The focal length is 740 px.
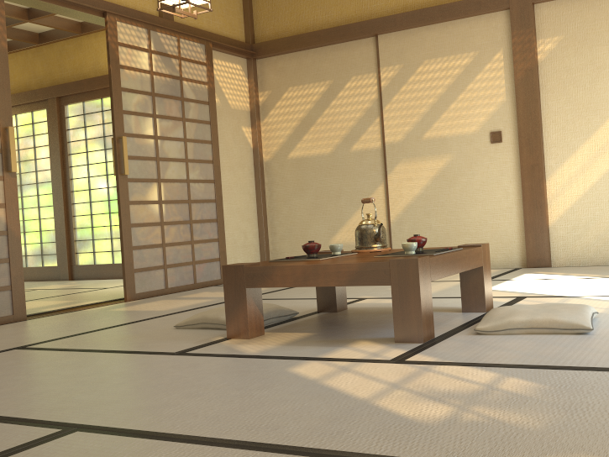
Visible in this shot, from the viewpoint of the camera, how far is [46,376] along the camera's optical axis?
2935 millimetres

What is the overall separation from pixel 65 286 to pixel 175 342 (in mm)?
4959

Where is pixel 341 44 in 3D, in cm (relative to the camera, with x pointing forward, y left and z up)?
(720, -36, 178)

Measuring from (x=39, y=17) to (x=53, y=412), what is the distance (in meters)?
6.74

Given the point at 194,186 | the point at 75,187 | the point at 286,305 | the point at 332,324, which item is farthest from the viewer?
the point at 75,187

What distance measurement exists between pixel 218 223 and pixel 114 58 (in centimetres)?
179

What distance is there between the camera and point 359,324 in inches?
146

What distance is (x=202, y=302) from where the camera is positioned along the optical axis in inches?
209

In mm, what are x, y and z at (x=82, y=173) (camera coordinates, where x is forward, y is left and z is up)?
(9031, 2659, 661)

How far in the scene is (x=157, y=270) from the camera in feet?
20.3

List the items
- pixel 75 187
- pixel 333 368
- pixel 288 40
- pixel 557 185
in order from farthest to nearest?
pixel 75 187 > pixel 288 40 > pixel 557 185 > pixel 333 368

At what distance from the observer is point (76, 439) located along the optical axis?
200 cm

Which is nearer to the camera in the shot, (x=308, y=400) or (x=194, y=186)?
(x=308, y=400)

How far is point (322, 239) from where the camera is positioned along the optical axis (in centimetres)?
740

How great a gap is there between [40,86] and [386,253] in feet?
22.6

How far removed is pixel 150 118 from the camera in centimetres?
622

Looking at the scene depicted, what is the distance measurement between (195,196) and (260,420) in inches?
187

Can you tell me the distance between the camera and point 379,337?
3.28m

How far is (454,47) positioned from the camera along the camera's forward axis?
6.60m

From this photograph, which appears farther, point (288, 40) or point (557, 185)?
point (288, 40)

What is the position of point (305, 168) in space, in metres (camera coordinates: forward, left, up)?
(7.46, -0.01, 0.60)

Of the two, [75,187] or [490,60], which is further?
[75,187]

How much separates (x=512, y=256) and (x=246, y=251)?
8.56 feet
